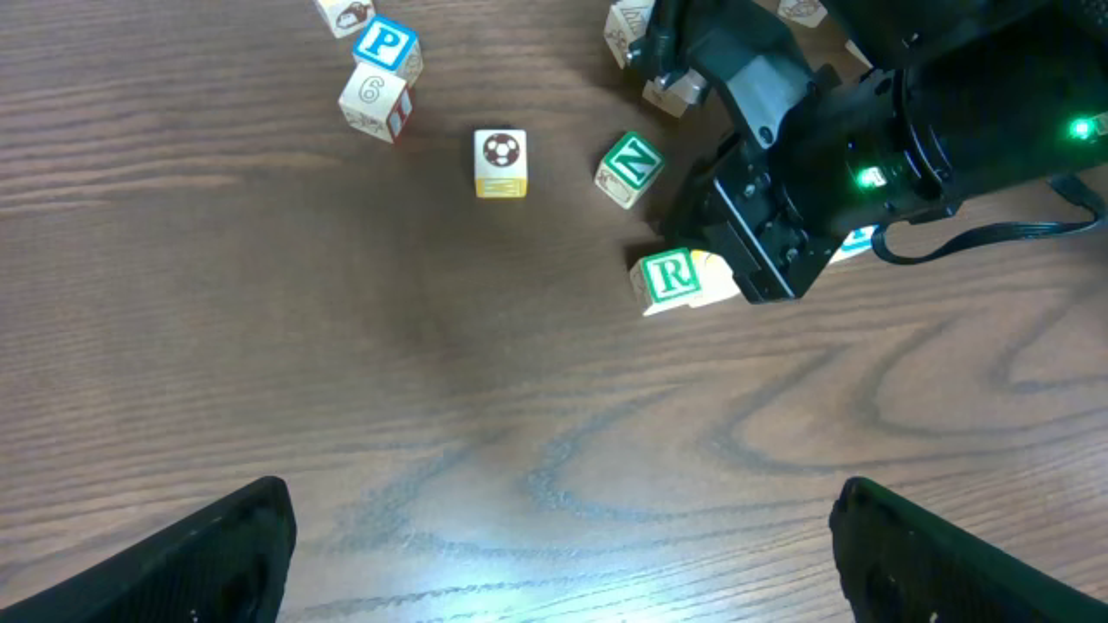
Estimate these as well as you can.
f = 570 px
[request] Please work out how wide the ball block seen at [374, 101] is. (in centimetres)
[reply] 3.9 cm
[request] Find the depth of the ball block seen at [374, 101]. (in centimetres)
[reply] 32.3 cm
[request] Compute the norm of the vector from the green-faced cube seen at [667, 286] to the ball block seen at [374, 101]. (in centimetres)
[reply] 19.9 cm
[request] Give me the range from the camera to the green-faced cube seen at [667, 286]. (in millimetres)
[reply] 320 mm
